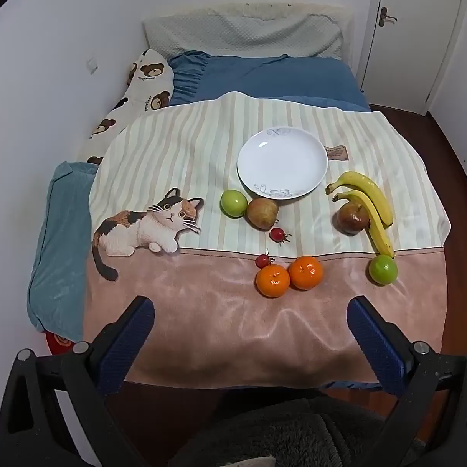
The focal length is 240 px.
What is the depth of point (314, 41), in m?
1.212
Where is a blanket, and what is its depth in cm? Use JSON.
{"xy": [210, 325], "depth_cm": 36.6}
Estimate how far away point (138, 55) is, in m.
1.164
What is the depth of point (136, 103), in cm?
107.2
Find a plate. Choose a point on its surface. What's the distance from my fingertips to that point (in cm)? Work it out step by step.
Where the fingertips would meet: at (250, 290), depth: about 13.1 cm
Plate: at (283, 164), depth: about 49.9 cm
Forward = object depth - fingertip depth = 49.9 - 13.1 = 36.8 cm
Right of the fingertips: about 7.0 cm
Down from the fingertips: about -17.5 cm
Distance = sqrt(forward^2 + right^2 + down^2) = sqrt(36.8^2 + 7.0^2 + (-17.5)^2) = 41.3 cm
